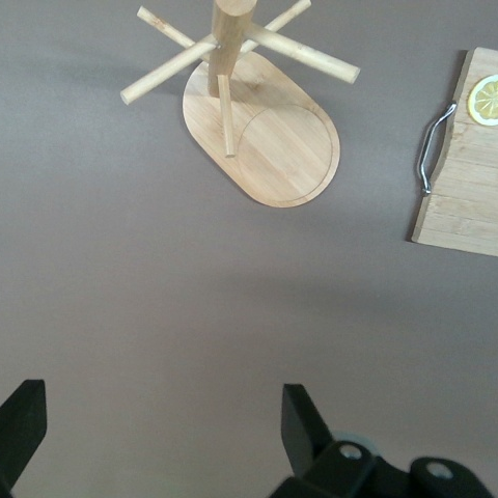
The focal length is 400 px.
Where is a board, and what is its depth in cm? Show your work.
Location: (284, 163)
Endpoints: (199, 66), (323, 190)
Size in the image = sqrt((323 - 199)^2 + (190 - 66)^2) = 175 px
True size: about 22.1 cm
Depth = focal length * true size / size in the image = 400 * 22.1 / 175 = 50.5 cm
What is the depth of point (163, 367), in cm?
59.1
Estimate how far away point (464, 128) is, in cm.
49.3
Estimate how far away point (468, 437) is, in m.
0.60
